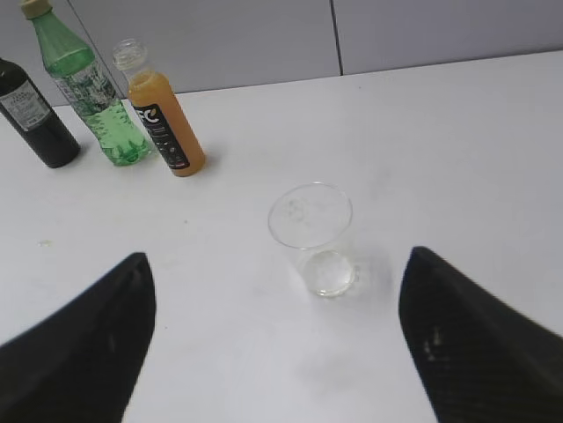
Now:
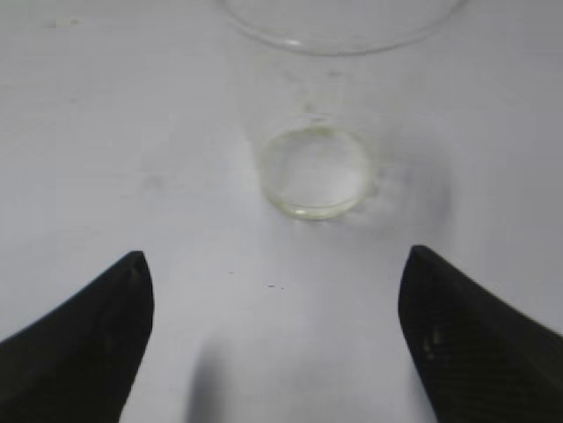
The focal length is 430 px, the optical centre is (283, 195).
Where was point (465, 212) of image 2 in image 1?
[398, 280]
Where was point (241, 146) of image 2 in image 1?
[293, 267]
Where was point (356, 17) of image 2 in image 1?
[337, 181]
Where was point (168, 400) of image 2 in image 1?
[287, 381]
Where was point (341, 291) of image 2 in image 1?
[348, 326]
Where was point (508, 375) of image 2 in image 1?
on the gripper
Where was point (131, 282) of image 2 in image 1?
on the gripper
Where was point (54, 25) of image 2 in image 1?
[188, 220]
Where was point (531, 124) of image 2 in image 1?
[428, 227]
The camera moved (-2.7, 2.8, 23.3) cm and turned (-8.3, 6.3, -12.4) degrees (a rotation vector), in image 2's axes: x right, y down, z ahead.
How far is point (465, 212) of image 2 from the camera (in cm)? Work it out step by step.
In image 1: (398, 280)
Lens distortion: small
Corrected for the turn = (398, 280) rotated by (8.3, -6.3, 12.4) degrees = (334, 233)
Shift in x = 334 - 465 = -131 px
Pixels from centre = 334 - 283 = 51 px
Depth = (focal length * move right - pixels from centre * move ahead) / shift = (430 * (-2.7) - 51 * 23.3) / (-131) = (-1161 - 1188.3) / (-131) = -2349.3 / (-131) = 17.9 cm
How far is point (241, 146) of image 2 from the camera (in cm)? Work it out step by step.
In image 1: (293, 267)
Lens distortion: small
Corrected for the turn = (293, 267) rotated by (8.3, -6.3, 12.4) degrees = (237, 200)
Shift in y = 200 - 146 = 54 px
Pixels from centre = 200 - 195 = 5 px
Depth = (focal length * move down - pixels from centre * move ahead) / shift = (430 * 2.8 - 5 * 23.3) / 54 = (1204 - 116.5) / 54 = 1087.5 / 54 = 20.1 cm
